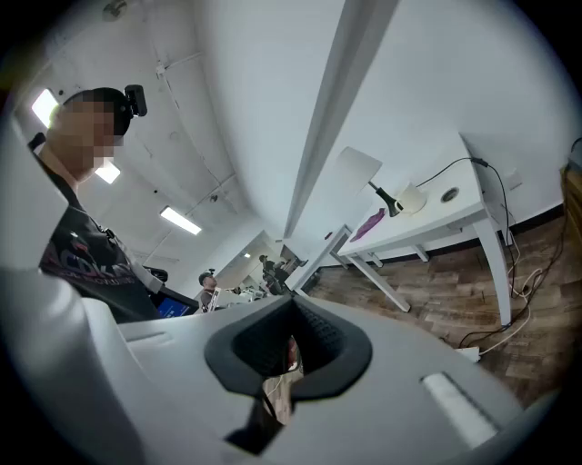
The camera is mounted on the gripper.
Is pixel x=207, y=248 in front of pixel x=318, y=158, as seen from the camera? -> No
Give the range difference of pixel x=235, y=181 relative to pixel x=373, y=223. (Unit: metres) Just the number. -> 2.33
What depth would a depth sensor at the camera report for pixel x=361, y=274 (metres)? Just the number. -> 1.82
nearer the camera? pixel x=220, y=231 or pixel x=312, y=258 -> pixel x=312, y=258
Pixel x=312, y=258 from pixel x=361, y=274, distance (metres)? Just the number. -> 0.80
how far is pixel x=207, y=248 from pixel x=220, y=231 in real life
(Unit: metres) Just the number. -> 0.64
How far is it from pixel x=235, y=181 over to pixel x=318, y=158 (metres)? Just the number. -> 2.49
